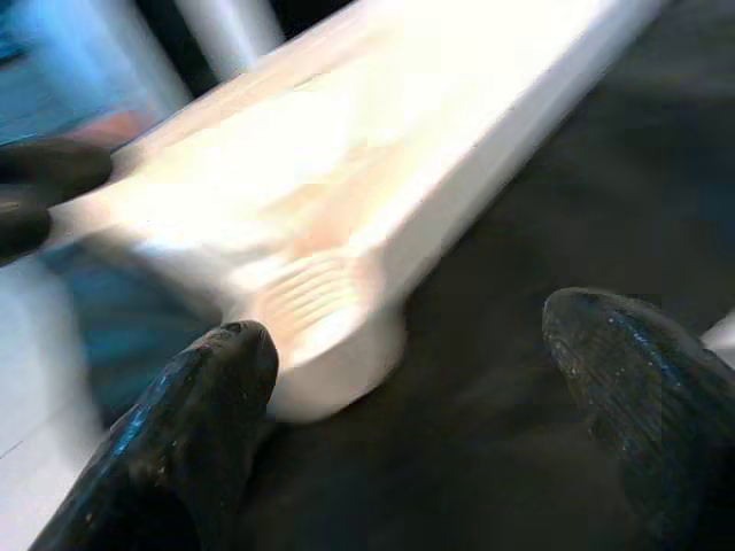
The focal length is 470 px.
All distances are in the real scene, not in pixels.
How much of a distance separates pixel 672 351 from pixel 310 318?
0.377 feet

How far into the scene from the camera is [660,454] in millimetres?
66

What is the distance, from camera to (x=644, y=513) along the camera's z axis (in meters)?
0.07

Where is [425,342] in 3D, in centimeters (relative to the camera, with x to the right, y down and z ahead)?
(2.2, 2.7, 17.4)

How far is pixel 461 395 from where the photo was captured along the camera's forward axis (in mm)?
156

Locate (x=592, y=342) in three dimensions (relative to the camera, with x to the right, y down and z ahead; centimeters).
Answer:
(4.0, 1.3, 8.4)

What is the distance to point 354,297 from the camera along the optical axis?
0.17 metres

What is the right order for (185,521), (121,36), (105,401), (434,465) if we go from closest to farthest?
1. (185,521)
2. (434,465)
3. (105,401)
4. (121,36)

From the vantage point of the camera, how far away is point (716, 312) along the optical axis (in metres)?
0.16

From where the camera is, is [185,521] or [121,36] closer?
[185,521]

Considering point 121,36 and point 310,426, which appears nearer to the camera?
point 310,426

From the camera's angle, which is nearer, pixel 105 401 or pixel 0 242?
pixel 0 242

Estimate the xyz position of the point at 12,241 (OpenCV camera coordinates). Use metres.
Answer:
(-0.108, -0.009, 0.141)

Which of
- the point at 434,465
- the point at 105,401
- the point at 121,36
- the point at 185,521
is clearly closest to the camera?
the point at 185,521

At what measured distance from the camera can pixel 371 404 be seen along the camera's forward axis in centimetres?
15.9

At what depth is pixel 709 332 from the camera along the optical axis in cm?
15.4

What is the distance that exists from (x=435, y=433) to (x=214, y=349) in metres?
0.09

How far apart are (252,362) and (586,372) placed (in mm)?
62

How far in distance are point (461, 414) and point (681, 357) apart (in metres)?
0.09

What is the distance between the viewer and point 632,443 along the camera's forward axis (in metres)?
0.07

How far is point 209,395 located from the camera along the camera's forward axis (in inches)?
2.78

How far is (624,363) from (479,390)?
3.34 inches
